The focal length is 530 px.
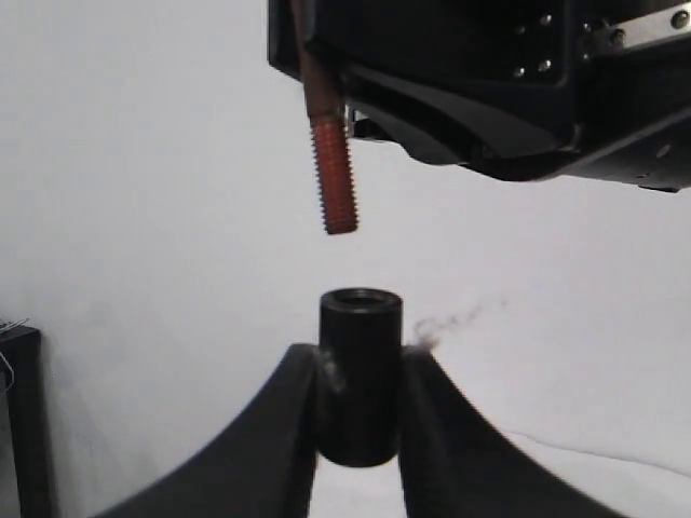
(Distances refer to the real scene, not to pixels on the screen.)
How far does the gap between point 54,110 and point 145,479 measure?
0.795m

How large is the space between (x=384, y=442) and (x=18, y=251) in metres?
1.294

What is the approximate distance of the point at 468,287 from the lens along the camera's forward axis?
730mm

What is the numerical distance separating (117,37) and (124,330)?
1.840 feet

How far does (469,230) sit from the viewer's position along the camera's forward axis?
2.307ft

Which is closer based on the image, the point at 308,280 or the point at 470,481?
the point at 470,481

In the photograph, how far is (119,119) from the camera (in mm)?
948

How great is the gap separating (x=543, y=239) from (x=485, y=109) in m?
0.575

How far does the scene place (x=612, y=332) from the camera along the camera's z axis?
666 mm

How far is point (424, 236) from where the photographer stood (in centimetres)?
72.8

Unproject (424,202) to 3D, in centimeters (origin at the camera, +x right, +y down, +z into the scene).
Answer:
(10.4, -4.5, 70.9)

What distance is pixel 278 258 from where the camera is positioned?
33.82 inches

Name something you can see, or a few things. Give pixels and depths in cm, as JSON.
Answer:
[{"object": "coppery bolt", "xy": [336, 178], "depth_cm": 12.6}, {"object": "black sleeve", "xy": [362, 325], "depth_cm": 10.1}]

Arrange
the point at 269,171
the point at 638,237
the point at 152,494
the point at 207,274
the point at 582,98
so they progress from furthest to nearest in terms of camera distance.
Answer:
the point at 207,274
the point at 269,171
the point at 638,237
the point at 582,98
the point at 152,494

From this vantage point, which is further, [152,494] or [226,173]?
[226,173]

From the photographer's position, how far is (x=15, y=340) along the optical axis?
1198 millimetres

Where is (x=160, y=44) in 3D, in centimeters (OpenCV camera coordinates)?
(-30.0, -30.8, 86.6)

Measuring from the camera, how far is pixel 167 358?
1051 millimetres
